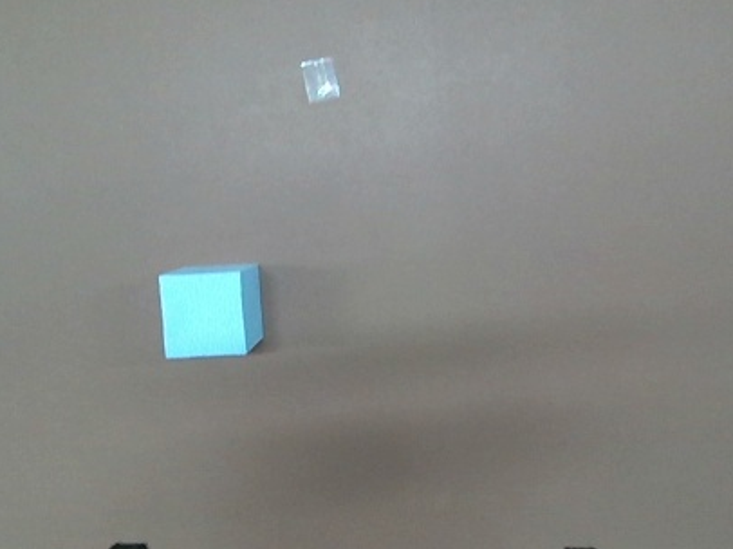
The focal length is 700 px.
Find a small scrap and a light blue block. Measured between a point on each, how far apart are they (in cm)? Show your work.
Small scrap: pixel (320, 82), depth ≈ 53.1 cm
Light blue block: pixel (208, 311), depth ≈ 50.1 cm
Gap in the image plane ≈ 19.0 cm
Depth gap = 53.1 - 50.1 = 3.0 cm
Total distance = √(gap in the image plane² + depth gap²) = √(19.0² + 3.0²) = 19.2 cm
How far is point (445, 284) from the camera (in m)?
0.559
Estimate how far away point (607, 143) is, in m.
0.540
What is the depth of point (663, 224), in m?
0.551
